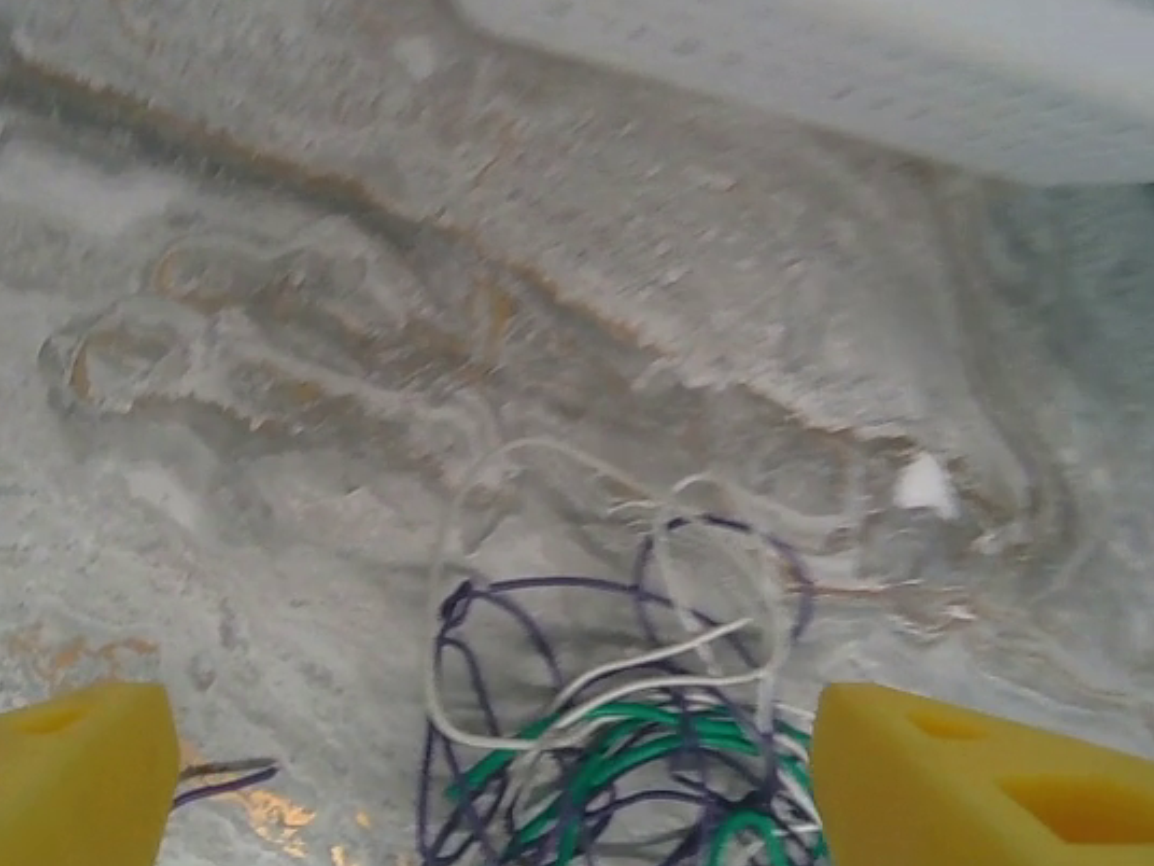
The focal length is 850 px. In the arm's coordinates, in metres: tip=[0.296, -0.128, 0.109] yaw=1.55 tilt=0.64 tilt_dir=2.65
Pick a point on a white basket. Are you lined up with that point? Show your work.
White basket: pixel (974, 33)
Where the gripper would land if lowered straight down: (350, 619)
Error right in the image ≈ 0.068 m
Error up in the image ≈ 0.089 m
Image right, in the arm's axes = (cos(yaw), sin(yaw)) = (cos(1.55), sin(1.55)) = (0.021, 1.000)
Image up, in the arm's axes = (-sin(yaw), cos(yaw)) = (-1.000, 0.021)
Move = error right × image right + error up × image up = 0.068 × (0.021, 1.000) + 0.089 × (-1.000, 0.021) = (-0.088, 0.070) m
New position = tip + move = (0.296, -0.128) + (-0.088, 0.070) = (0.208, -0.058) m
Length of the move = √((-0.088)² + 0.070²) = 0.112 m
Lined up (within 0.02 m)? 0.112 ≥ 0.02, so no
